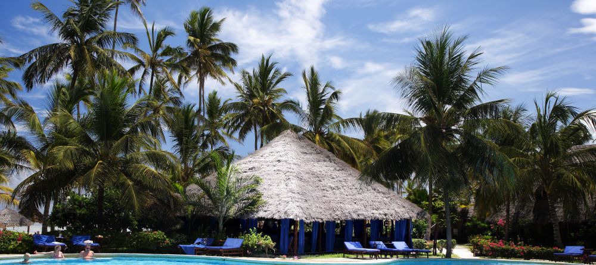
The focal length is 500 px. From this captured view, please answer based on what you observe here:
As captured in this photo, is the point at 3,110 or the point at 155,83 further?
the point at 155,83

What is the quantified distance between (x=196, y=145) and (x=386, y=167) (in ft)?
36.9

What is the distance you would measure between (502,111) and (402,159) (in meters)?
3.23

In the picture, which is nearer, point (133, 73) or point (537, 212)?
point (537, 212)

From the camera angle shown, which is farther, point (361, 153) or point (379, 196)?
point (361, 153)

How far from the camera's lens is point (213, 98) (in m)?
31.3

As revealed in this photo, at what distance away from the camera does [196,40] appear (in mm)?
27469

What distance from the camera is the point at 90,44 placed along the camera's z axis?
20.1m

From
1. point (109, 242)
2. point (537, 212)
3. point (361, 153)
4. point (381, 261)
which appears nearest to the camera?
point (381, 261)

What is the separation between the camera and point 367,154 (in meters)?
23.8

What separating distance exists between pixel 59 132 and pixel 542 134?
50.8 feet

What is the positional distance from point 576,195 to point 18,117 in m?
18.4

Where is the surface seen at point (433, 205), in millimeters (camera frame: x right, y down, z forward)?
(8132, 4397, 30047)

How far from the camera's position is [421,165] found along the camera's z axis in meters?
14.5

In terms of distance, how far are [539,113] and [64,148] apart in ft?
48.6

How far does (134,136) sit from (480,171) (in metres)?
10.5

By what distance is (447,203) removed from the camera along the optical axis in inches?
599

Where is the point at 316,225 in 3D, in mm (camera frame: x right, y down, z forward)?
(611, 3025, 16297)

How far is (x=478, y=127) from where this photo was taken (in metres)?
14.6

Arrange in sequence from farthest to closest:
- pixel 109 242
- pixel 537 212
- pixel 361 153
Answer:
pixel 361 153 → pixel 537 212 → pixel 109 242

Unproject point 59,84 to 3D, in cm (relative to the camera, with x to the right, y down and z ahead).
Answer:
(-916, -185, 1922)

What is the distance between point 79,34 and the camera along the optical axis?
64.9 feet

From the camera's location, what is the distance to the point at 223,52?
28891 millimetres
